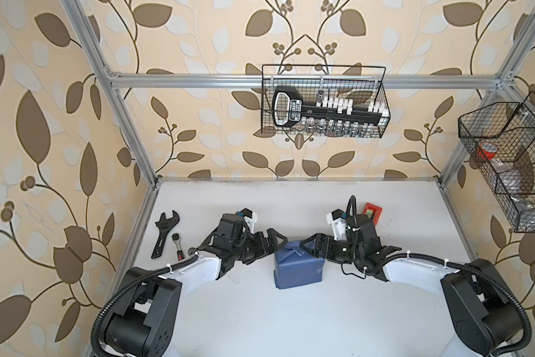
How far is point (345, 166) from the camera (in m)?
1.221
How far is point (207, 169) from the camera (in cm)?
122.7
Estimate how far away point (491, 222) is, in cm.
100.6
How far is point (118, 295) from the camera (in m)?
0.439
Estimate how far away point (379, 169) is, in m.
1.223
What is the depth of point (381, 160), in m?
1.198
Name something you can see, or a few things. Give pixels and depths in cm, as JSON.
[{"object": "black socket set tool", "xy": [325, 116], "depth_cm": 86.9}, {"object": "red white object in basket", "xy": [486, 149], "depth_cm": 89.7}, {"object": "black adjustable wrench", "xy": [165, 223], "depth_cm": 108.0}]
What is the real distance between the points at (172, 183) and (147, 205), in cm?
13.3
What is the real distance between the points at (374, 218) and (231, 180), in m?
0.576
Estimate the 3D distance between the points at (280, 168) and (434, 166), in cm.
61.5
